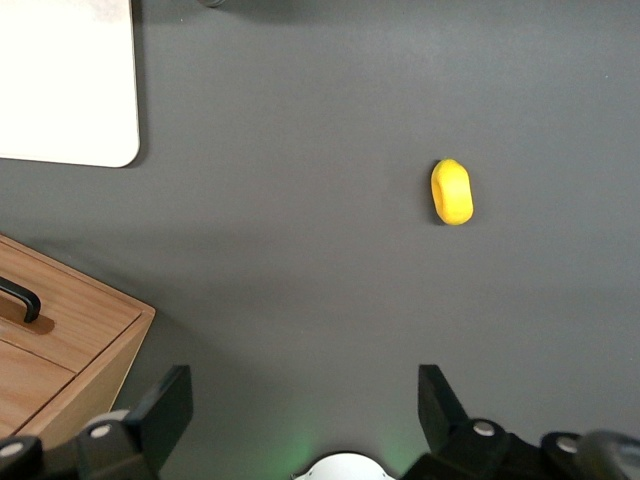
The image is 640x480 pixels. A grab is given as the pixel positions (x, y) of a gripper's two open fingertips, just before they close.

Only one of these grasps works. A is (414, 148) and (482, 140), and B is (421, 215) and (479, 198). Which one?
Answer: B

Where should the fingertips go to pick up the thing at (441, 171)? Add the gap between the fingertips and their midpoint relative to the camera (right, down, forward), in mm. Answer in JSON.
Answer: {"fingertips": [[421, 200], [475, 189]], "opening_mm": 70, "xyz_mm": [160, -59, 498]}

